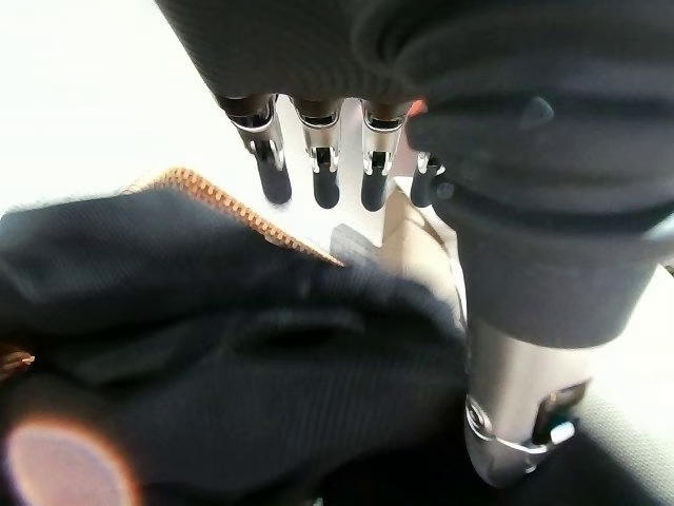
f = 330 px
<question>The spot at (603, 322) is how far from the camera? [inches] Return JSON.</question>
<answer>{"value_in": 2.6}</answer>
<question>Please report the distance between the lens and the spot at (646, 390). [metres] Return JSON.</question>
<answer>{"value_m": 0.144}</answer>
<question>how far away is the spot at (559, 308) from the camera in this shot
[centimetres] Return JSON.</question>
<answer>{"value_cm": 6.6}</answer>
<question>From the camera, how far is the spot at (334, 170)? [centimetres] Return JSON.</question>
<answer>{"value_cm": 15.5}</answer>
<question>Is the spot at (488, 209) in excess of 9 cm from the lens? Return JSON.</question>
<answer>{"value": false}</answer>
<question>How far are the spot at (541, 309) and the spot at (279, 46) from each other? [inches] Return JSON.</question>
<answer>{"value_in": 2.9}</answer>
